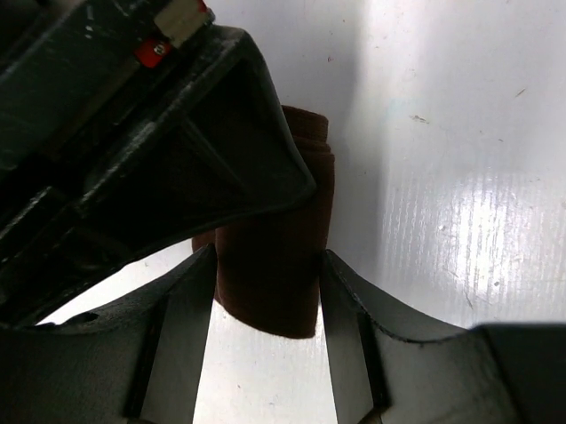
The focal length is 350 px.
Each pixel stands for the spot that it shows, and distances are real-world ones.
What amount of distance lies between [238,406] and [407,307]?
0.521 ft

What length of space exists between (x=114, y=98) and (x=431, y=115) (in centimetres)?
13.1

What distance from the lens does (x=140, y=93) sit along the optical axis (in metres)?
0.076

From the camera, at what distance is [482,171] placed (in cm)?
15.1

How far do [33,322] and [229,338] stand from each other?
13.0 centimetres

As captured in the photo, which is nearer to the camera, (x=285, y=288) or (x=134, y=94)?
(x=134, y=94)

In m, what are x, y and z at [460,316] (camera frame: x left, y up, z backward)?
(-0.083, -0.049, -0.161)

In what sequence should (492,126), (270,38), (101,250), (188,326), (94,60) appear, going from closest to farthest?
(94,60) < (101,250) < (188,326) < (492,126) < (270,38)

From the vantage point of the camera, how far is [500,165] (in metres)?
0.148

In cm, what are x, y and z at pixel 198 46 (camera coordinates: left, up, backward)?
(1.9, 3.8, -8.0)

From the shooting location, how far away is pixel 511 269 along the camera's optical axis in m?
0.152

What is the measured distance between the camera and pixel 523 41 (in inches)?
5.53

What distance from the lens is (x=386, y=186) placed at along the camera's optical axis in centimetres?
16.3

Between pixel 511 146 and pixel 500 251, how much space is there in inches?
1.80

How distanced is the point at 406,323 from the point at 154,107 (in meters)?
0.071

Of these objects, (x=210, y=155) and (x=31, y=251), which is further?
(x=210, y=155)

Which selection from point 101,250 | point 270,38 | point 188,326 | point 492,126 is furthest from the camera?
point 270,38

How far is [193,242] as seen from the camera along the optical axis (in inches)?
7.57

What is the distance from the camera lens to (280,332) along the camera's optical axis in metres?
0.152

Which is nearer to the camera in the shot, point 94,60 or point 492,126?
point 94,60

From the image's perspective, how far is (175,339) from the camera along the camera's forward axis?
0.092m

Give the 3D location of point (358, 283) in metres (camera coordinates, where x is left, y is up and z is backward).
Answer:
(-0.022, -0.021, -0.102)
